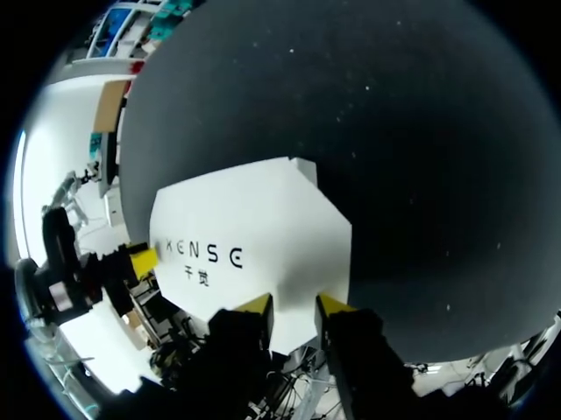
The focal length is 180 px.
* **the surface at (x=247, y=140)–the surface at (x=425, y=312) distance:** 9.4 in
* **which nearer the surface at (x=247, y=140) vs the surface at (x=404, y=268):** The surface at (x=404, y=268)
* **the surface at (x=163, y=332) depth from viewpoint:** 93.1 in
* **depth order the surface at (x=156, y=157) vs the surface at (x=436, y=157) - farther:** The surface at (x=156, y=157)
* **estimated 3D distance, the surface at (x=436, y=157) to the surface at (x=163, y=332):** 158.2 in
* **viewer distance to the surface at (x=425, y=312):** 4.9 in
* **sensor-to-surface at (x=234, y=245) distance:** 5.5 in
